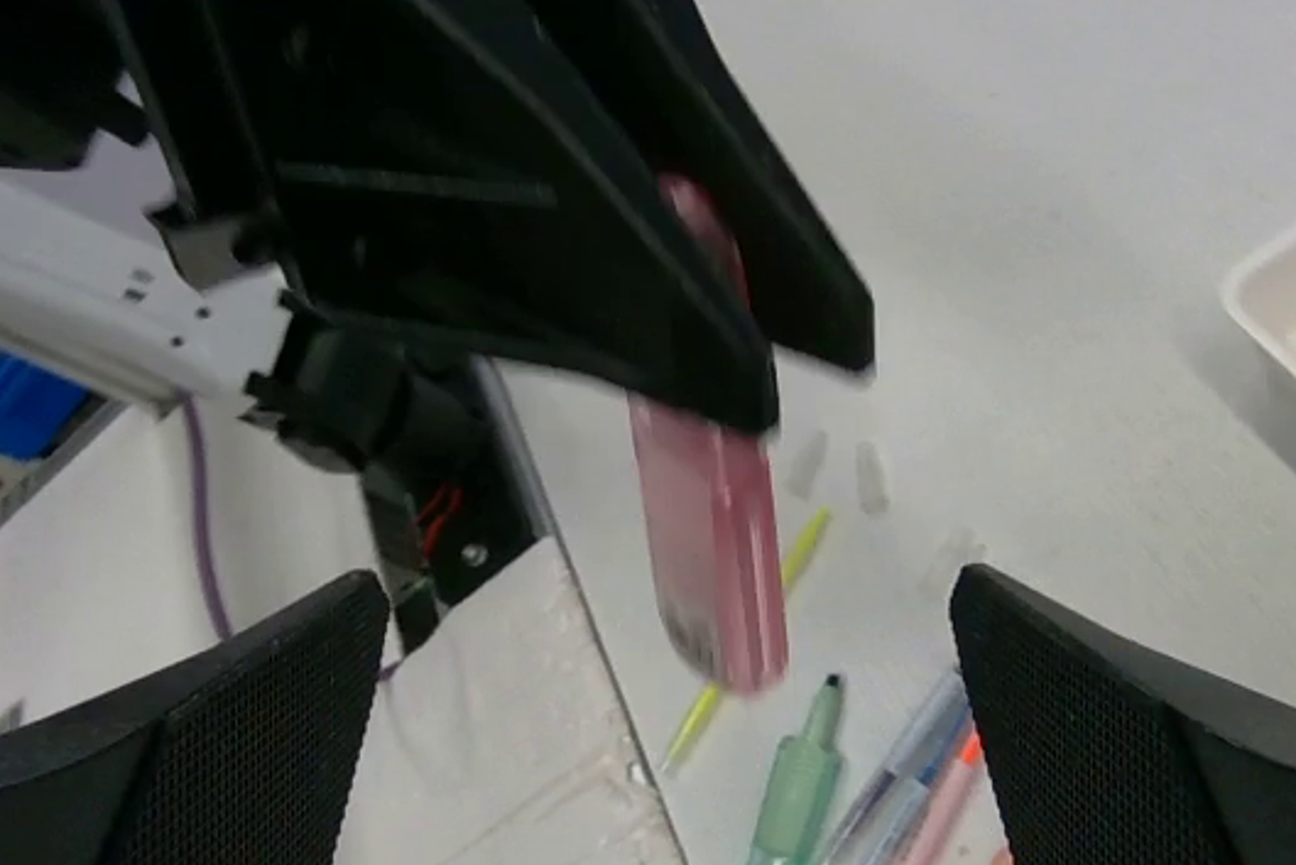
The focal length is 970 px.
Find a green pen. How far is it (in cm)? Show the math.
Location: (802, 778)
Edge pixels: (762, 799), (823, 818)
Size in pixels = sqrt((823 - 762)^2 + (818 - 799)^2) = 64 px
Actual size ≈ 2.7 cm
Distance from the camera = focal length * actual size / size in pixels = 970 * 2.7 / 64 = 40.9 cm
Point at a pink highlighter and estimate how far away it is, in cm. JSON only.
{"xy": [704, 479], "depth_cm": 13.5}
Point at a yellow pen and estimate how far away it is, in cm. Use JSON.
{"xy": [684, 741], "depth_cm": 45.0}
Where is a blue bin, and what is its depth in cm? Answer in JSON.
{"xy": [3, 405], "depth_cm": 97.5}
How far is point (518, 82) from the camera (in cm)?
10.9
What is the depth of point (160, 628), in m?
0.705
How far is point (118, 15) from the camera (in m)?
0.127
